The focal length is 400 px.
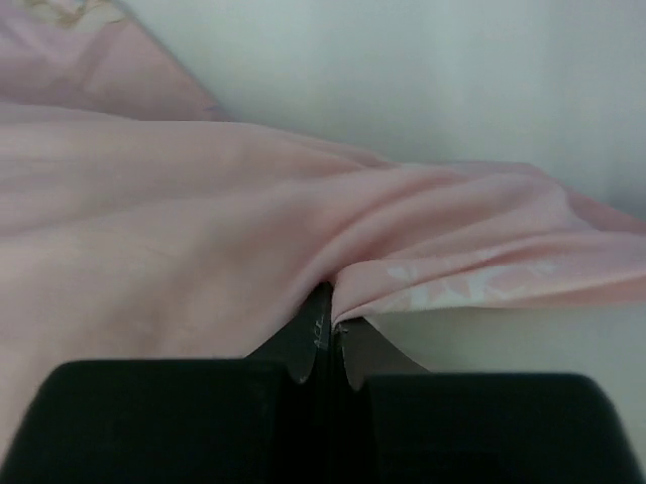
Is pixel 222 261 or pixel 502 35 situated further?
pixel 502 35

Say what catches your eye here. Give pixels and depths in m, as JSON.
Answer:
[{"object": "pink pillowcase", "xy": [202, 222], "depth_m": 0.157}]

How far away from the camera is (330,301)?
0.401ft

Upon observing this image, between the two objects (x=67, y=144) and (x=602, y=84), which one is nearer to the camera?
(x=67, y=144)

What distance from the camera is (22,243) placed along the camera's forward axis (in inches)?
6.07

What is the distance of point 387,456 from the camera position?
3.0 centimetres

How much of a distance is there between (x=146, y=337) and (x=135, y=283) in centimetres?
2.2

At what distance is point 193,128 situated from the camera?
0.548 feet

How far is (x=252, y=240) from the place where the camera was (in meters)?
0.157

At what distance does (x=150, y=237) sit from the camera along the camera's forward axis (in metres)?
0.156

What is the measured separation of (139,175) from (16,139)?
0.177ft

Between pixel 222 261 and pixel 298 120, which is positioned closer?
pixel 222 261

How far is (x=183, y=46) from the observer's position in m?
0.241

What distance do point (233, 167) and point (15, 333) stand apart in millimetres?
106

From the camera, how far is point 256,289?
0.513ft

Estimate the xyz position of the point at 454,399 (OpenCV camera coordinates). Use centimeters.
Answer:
(1.0, 1.3, 3.2)

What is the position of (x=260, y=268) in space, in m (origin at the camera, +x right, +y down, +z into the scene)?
(-0.027, 0.010, 0.158)
